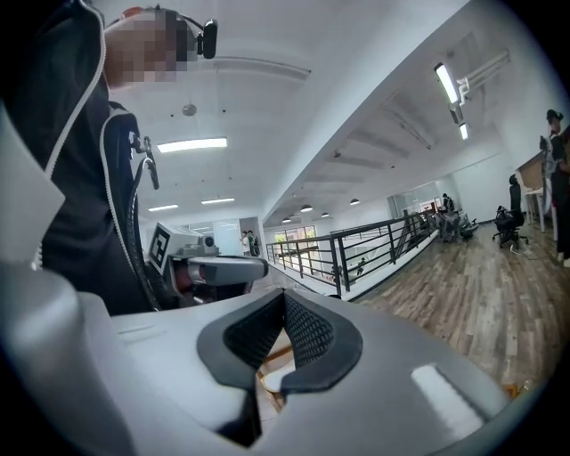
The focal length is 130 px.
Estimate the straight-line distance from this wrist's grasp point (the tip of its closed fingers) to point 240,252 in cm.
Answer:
591.0

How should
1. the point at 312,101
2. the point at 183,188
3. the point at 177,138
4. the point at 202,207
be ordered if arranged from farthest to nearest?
the point at 202,207 → the point at 183,188 → the point at 177,138 → the point at 312,101

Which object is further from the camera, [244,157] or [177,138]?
[244,157]

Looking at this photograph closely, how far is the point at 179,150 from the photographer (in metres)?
2.689

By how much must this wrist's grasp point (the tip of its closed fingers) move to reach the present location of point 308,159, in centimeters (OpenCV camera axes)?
(37.4, -103.7, 188.7)

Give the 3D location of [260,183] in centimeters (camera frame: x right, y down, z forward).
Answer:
(-105.6, -166.3, 552.9)

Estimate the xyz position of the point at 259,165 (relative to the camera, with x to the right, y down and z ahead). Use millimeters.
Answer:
(-848, -1876, 4186)

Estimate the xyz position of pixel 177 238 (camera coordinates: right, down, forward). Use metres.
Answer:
(-0.153, 0.023, 0.160)

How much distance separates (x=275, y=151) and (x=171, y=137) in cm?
268.4

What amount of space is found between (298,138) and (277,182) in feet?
5.242

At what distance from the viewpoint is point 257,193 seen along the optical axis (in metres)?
6.012

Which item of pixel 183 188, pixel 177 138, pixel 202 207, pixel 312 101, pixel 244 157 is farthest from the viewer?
pixel 202 207

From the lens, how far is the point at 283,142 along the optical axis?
9.768ft

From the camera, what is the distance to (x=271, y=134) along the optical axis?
9.702 feet

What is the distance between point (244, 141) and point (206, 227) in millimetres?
4030

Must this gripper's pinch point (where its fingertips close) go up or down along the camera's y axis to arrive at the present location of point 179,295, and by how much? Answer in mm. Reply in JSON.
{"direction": "down", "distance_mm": 49}

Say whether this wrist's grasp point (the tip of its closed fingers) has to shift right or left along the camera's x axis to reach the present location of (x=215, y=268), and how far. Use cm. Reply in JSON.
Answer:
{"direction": "left", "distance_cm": 8.1}

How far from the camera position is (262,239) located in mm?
5915

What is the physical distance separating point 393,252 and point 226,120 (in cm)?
437.3

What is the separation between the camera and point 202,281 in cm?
15.5

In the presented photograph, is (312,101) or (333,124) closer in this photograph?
(333,124)

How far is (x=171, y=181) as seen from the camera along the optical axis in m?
3.829

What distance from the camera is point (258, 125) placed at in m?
2.593

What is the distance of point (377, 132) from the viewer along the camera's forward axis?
2.960 meters

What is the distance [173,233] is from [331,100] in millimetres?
2068

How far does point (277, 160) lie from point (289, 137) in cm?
95.5

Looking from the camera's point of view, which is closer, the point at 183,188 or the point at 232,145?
the point at 232,145
